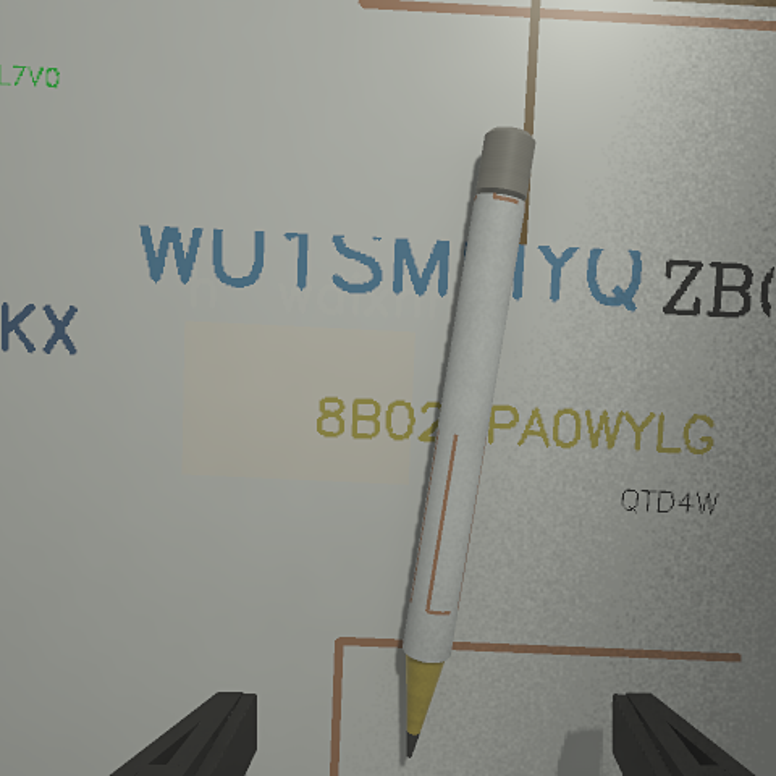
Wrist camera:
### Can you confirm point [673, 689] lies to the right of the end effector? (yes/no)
yes

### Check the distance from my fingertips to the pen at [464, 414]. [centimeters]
5.3 centimeters

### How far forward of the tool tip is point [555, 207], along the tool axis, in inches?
0.5 inches

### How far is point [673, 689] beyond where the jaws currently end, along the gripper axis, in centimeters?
1.7 centimeters

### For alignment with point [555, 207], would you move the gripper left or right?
right

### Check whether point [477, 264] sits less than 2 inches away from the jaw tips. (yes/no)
no

